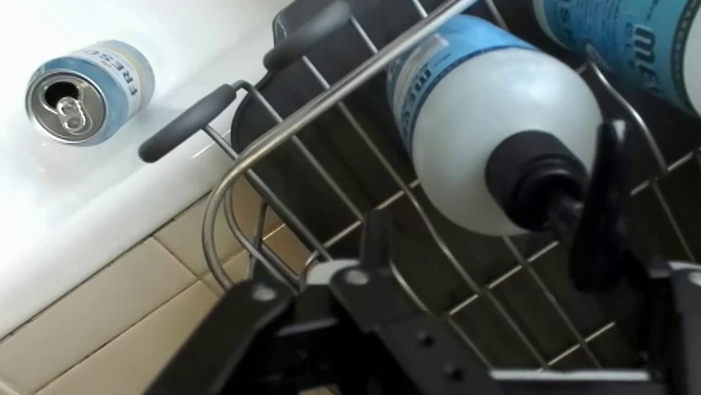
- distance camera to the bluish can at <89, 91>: 417 millimetres
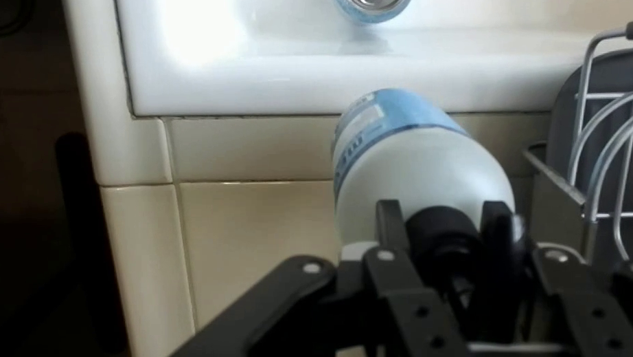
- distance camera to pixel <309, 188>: 346 millimetres
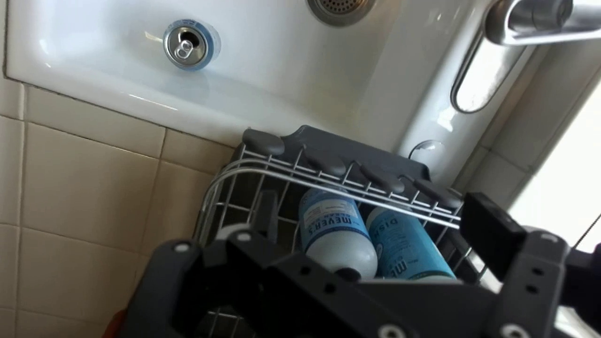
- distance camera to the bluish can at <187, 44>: 448 millimetres
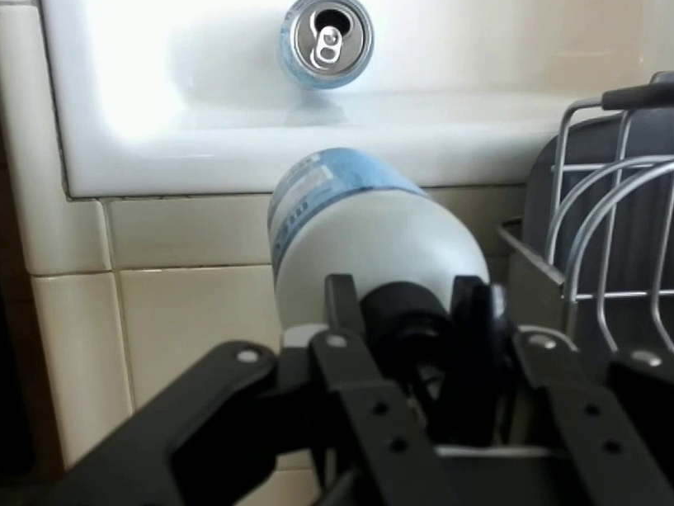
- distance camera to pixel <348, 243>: 178 millimetres
